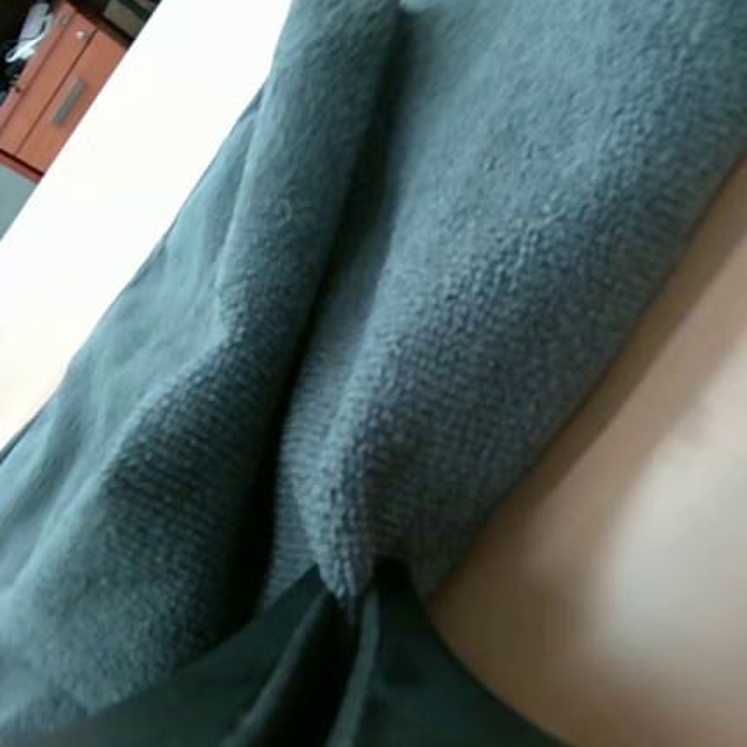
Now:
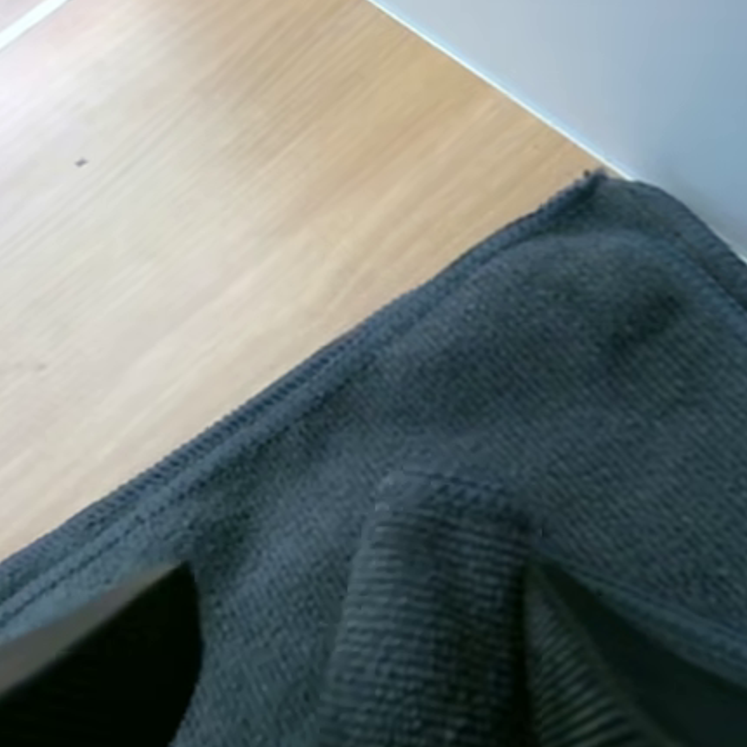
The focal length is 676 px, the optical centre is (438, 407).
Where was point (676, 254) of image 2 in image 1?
out of view
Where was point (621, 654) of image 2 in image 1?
on the gripper
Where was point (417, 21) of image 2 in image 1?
out of view
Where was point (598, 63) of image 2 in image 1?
out of view
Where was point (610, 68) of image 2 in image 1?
out of view
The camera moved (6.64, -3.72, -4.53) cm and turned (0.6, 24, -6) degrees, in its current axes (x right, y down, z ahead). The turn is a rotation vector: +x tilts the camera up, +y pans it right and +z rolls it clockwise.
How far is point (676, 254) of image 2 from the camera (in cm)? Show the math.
In image 1: out of view, so can't triangulate
Depth by eye ≈ 16.3 cm
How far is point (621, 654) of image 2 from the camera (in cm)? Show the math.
In image 1: it moves with the camera, so can't triangulate
Depth by eye ≈ 8.4 cm
